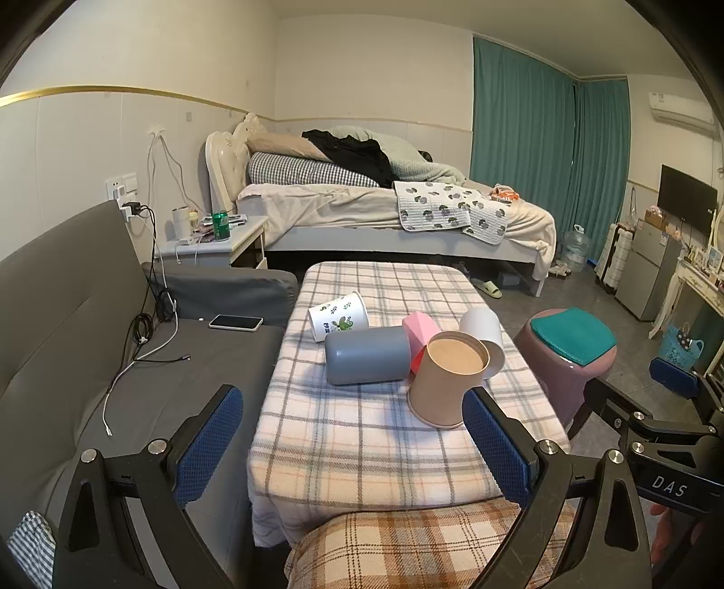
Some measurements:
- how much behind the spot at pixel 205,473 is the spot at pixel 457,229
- approx. 1.34 m
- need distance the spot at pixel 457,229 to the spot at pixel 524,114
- approx. 2.35 m
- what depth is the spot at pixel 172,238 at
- approx. 1.04 m
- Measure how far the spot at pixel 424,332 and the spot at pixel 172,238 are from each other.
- approx. 1.18 m
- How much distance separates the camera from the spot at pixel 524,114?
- approx. 2.10 m
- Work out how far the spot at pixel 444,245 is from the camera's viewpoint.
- approx. 1.46 m
